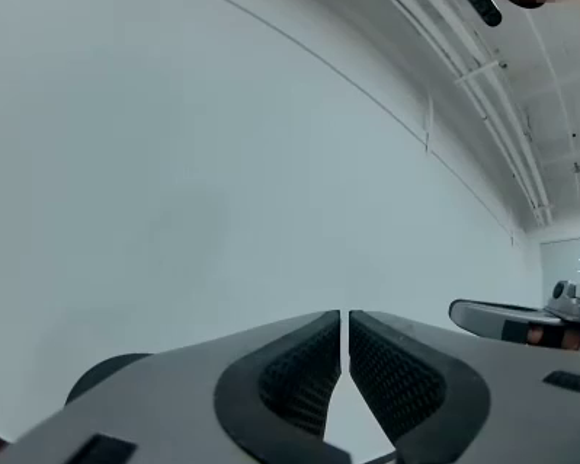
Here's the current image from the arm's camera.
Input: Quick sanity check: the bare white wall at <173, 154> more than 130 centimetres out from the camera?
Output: nope
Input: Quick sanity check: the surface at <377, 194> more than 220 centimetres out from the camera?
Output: nope
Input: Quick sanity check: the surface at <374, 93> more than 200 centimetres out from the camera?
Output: nope
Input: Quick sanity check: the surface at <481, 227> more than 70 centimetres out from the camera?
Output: yep
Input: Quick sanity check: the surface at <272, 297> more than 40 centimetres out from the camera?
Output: yep
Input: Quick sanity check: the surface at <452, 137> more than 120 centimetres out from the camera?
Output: yep
